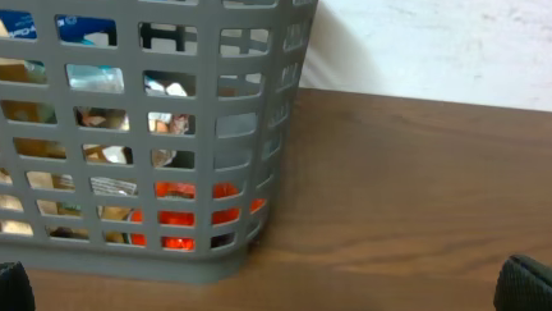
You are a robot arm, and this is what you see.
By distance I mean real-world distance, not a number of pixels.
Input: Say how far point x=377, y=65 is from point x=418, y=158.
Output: Roughly 173 mm in a straight line.
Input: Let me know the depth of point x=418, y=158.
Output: Roughly 480 mm.
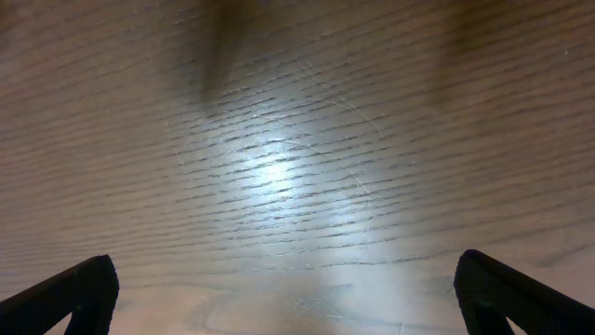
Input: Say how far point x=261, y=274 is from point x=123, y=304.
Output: Roughly 119 mm in a straight line.
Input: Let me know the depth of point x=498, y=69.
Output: Roughly 112 mm.
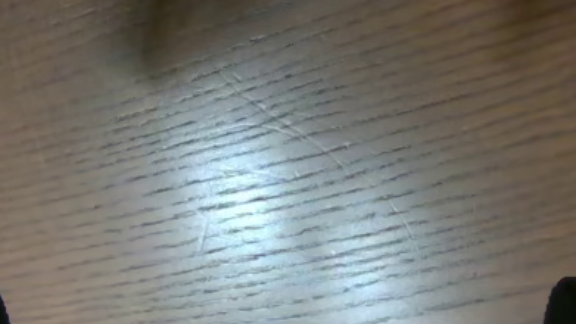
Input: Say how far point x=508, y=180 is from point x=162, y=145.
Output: Roughly 104 mm in a straight line.
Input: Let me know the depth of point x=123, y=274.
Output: Roughly 173 mm.
